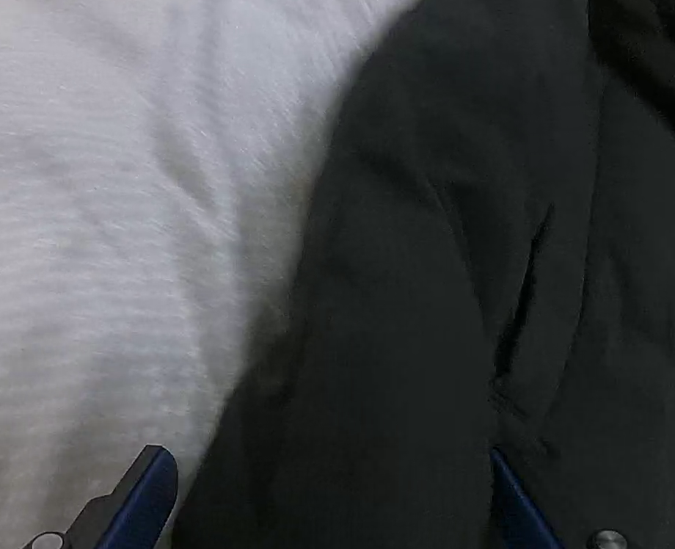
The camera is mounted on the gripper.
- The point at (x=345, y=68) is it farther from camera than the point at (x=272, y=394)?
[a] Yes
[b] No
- a
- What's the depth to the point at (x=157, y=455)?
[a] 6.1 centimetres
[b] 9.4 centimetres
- b
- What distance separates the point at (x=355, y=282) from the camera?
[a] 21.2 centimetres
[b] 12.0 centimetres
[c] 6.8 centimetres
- b
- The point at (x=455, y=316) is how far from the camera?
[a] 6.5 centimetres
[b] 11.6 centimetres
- b
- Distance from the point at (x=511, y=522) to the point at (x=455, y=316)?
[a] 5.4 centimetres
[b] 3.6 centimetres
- a
